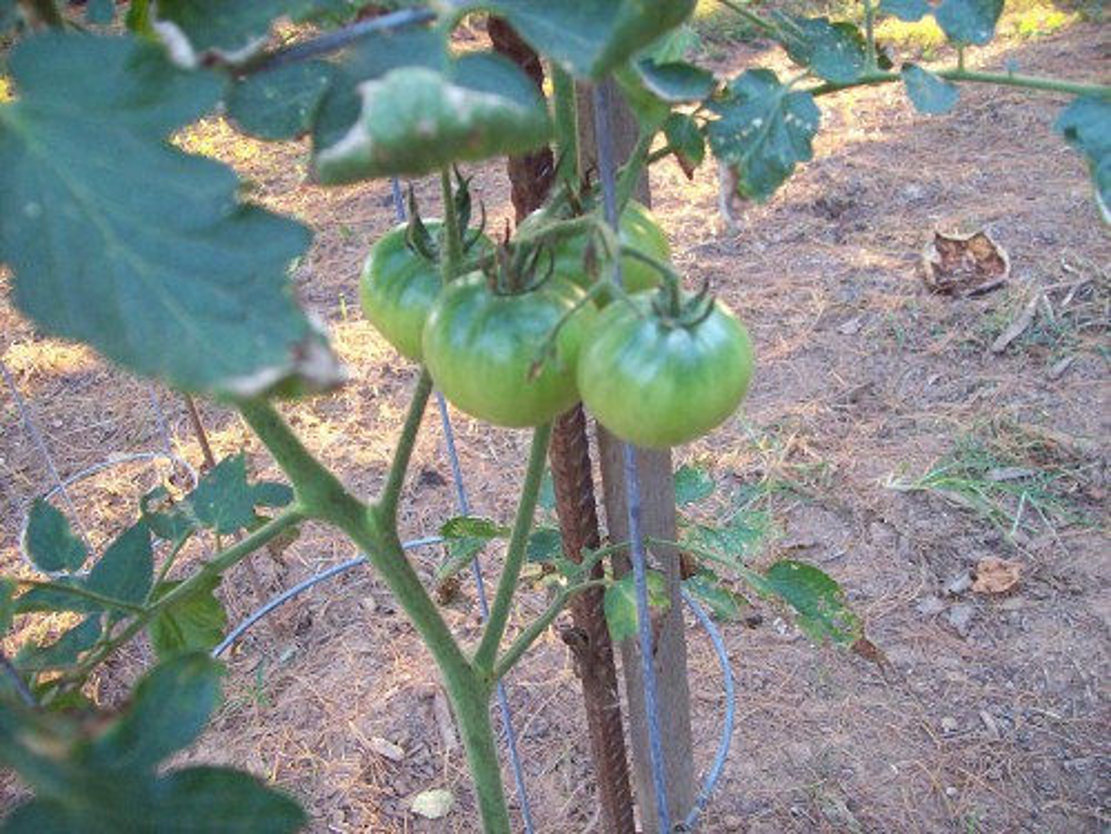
How long do you think the tomato cluster is? Tell me briefly.

15.0 centimeters end to end.

The green tomato at pixel column 663, row 372: how wide? Tell me briefly.

About 6.5 centimeters.

Looking at this photo, what's the depth of the tomato cluster? Tell me briefly.

Close to 57.6 centimeters.

